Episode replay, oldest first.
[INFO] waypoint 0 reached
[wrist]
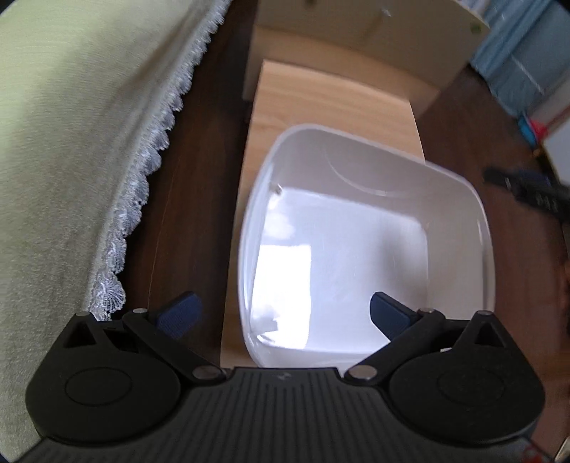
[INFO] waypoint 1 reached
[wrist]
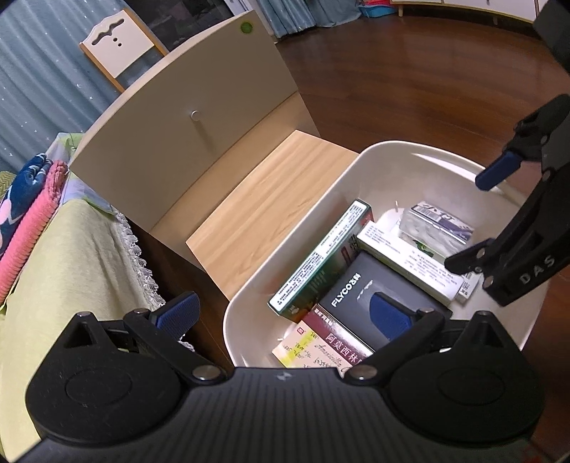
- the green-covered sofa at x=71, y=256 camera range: 35.9 cm
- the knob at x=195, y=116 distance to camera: 37.7 cm
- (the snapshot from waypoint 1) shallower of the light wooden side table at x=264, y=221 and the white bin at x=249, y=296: the white bin
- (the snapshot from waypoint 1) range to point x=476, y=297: 23.8 cm
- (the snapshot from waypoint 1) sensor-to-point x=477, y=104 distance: 61.7 cm
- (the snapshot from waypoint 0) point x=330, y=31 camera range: 35.3 cm
